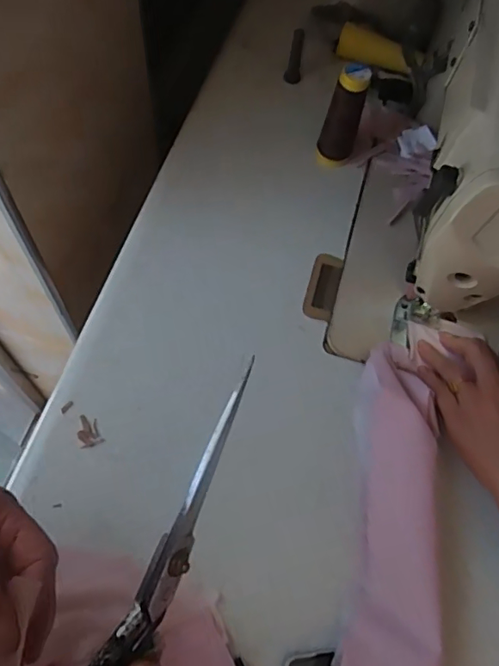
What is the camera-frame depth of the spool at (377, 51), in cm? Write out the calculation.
Edge pixels: (335, 49), (409, 68)
True span parallel to the image plane ≈ 9.4 cm
Span in the image = √((409 - 335)² + (68 - 49)²) = 76 px
Focal length ≈ 530 px
Depth = focal length · true span / span in the image = 530 · 9.4 / 76 = 65.6 cm
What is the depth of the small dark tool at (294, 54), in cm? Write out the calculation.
Edge pixels: (296, 28), (291, 84)
True span parallel to the image plane ≈ 6.8 cm
Span in the image = √((296 - 291)² + (84 - 28)²) = 56 px
Depth = focal length · true span / span in the image = 530 · 6.8 / 56 = 64.4 cm
